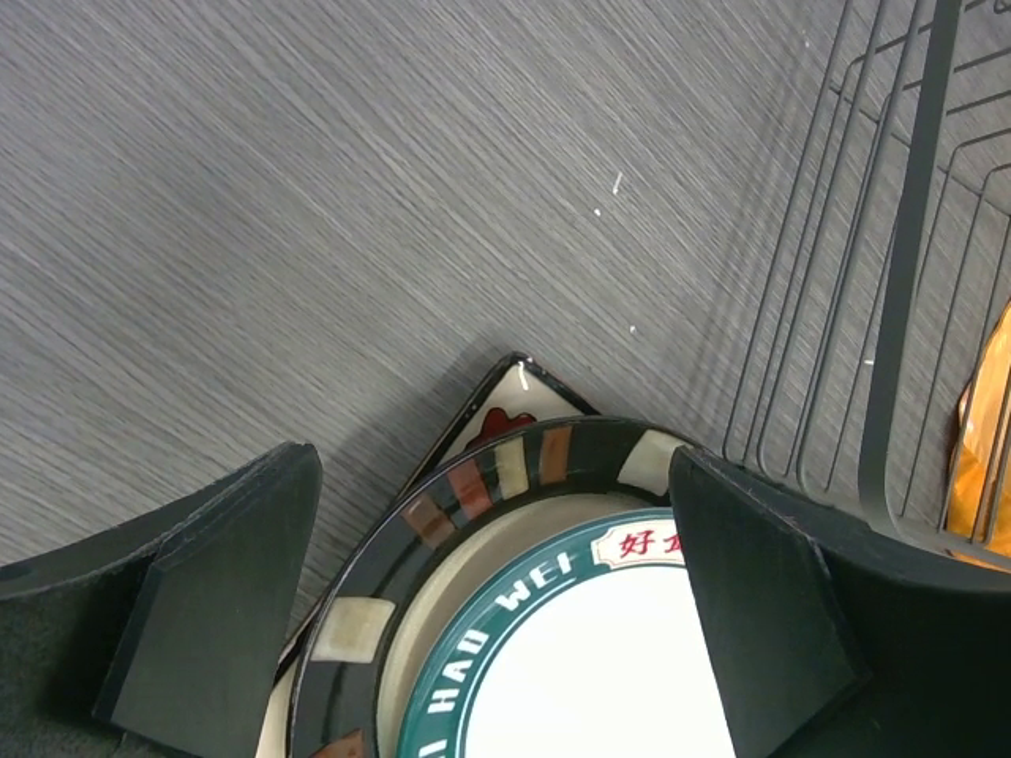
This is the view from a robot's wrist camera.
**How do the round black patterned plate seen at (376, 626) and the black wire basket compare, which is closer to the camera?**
round black patterned plate

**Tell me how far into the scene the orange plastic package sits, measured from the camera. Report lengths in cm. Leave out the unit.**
37.8

